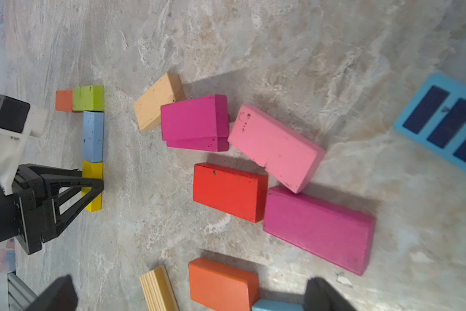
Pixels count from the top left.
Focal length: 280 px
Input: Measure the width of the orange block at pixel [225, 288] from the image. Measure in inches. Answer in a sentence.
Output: The span of the orange block at pixel [225, 288] from edge to edge is 1.3 inches.
